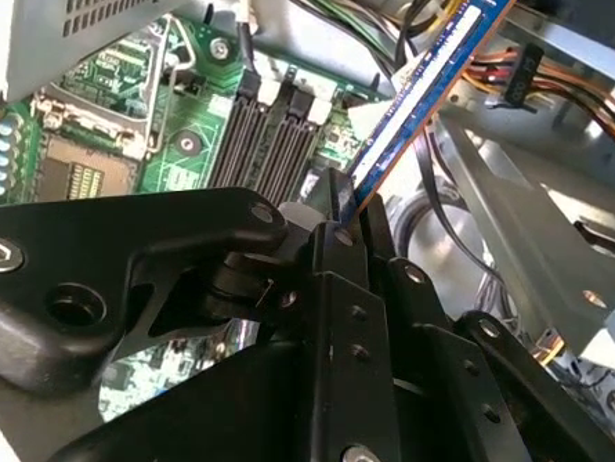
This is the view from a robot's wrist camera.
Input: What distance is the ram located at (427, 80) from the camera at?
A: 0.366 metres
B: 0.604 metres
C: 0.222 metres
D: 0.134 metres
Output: D
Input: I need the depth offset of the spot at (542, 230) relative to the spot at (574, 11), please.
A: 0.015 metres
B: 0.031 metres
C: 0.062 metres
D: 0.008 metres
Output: B
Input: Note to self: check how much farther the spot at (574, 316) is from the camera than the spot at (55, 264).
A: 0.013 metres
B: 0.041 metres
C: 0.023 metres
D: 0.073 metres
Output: B
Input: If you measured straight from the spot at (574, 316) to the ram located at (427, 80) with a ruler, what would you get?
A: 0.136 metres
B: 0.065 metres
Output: B
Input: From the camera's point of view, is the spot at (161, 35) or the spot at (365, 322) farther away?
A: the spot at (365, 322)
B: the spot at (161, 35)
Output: B
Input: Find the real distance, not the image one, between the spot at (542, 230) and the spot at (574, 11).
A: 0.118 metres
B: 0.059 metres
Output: B
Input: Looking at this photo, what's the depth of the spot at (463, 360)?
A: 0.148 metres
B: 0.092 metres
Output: B
